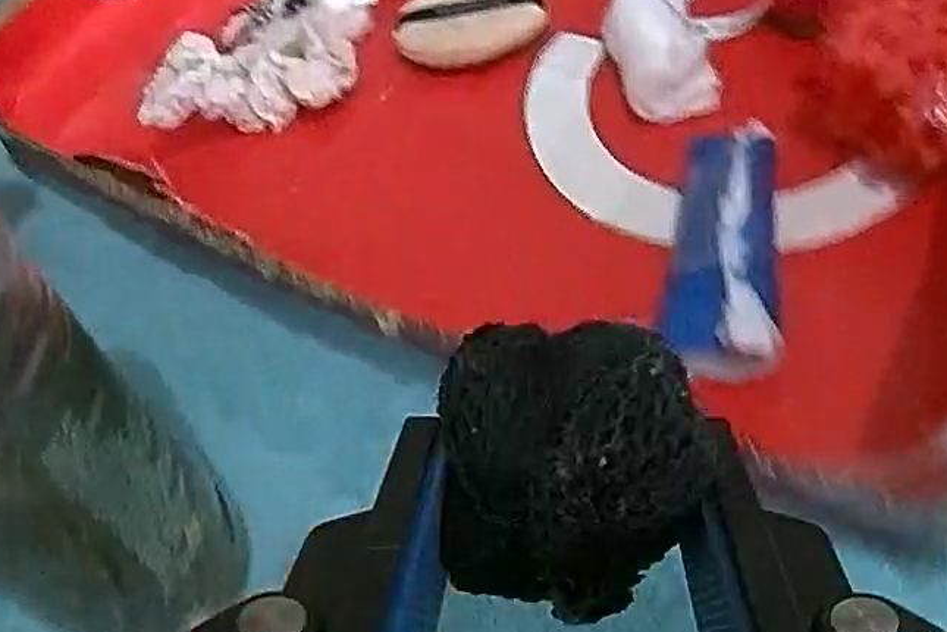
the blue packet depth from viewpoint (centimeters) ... 22.3
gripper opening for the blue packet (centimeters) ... 2.7
